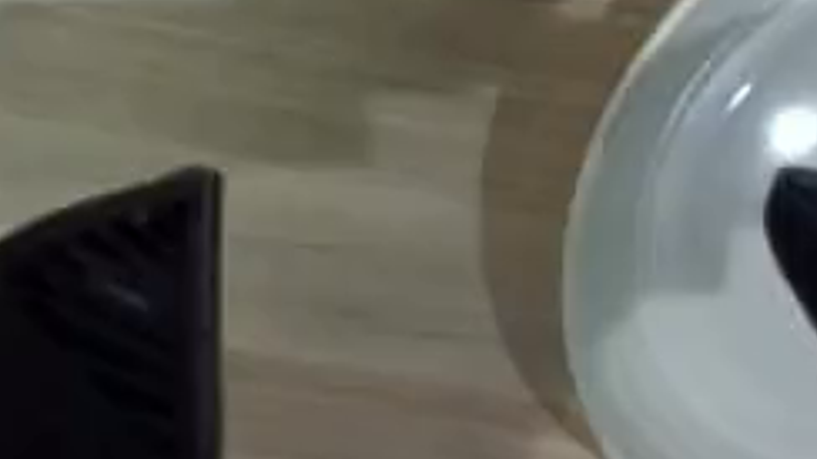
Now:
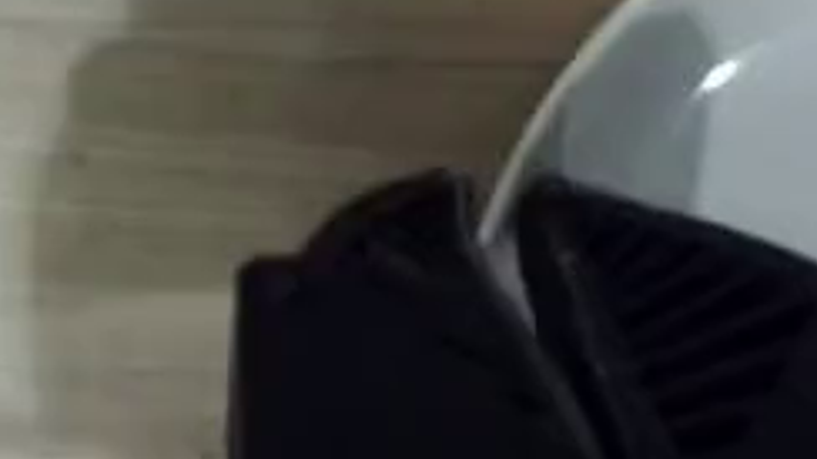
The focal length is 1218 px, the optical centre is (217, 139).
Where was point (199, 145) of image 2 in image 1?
[364, 52]
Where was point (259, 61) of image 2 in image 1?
out of view
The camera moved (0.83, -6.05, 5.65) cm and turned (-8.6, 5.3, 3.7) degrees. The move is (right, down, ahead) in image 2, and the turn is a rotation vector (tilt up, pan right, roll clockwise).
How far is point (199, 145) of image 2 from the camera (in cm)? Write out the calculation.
In image 1: (364, 52)
Lens distortion: small
With the camera's turn undone = (364, 52) rotated by (8.6, -5.3, -3.7) degrees = (241, -140)
Disparity in y = -140 − 145 = -285 px
Pixels from centre = -140 − 139 = -279 px
Depth = (focal length × move down − pixels from centre × move ahead) ÷ disparity = (1218 × (-6.05) − (-279) × 5.65) ÷ (-285) = (-7368.9 − (-1576.35)) ÷ (-285) = -5792.55 ÷ (-285) = 20.3 cm
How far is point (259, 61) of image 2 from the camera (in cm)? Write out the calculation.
In image 1: out of view, so can't triangulate
Estimated depth ≈ 19.9 cm
